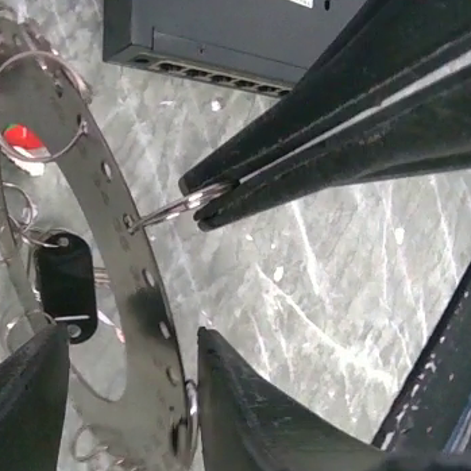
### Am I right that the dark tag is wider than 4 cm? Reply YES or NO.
NO

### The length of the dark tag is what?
Roughly 5 cm

